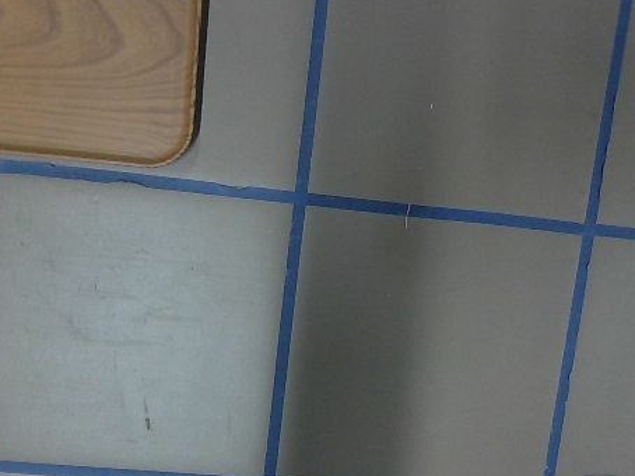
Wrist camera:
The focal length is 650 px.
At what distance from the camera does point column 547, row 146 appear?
roughly 525 mm

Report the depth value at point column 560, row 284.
roughly 536 mm

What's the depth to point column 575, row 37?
roughly 518 mm

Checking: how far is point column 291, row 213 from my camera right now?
roughly 516 mm

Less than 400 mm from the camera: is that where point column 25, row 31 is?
no

